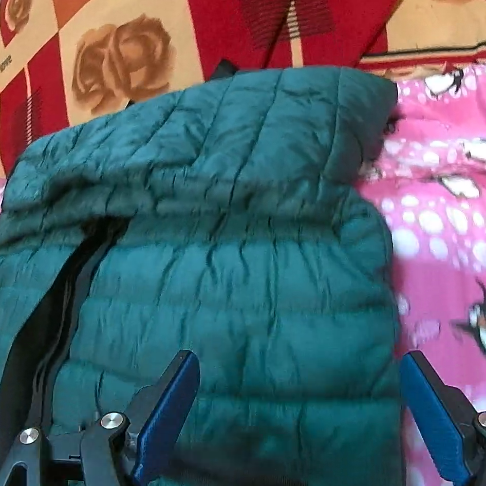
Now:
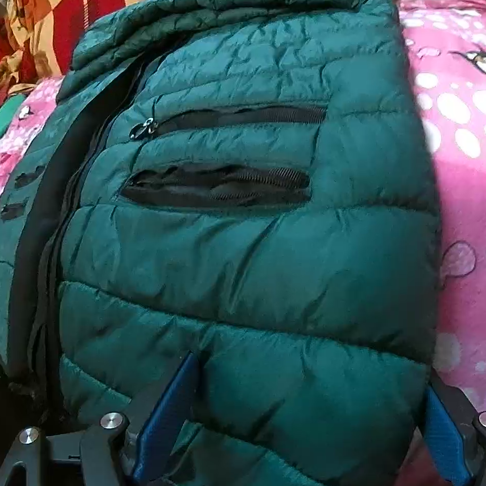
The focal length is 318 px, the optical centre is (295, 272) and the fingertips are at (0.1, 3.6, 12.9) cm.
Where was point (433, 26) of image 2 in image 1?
[431, 252]
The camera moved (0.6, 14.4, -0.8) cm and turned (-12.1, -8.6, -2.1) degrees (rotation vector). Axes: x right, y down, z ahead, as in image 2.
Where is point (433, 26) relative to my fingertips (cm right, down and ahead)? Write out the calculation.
In image 1: (431, 252)
Lens distortion: too large to triangulate
Depth: about 17.3 cm
Right of the camera: about 10.8 cm
Down from the camera: about -19.0 cm
Offset = (right, down, depth) - fingertips = (10.8, -19.0, 17.3) - (0.1, 3.6, 12.9) = (10.7, -22.6, 4.4) cm
Between the fingers? no
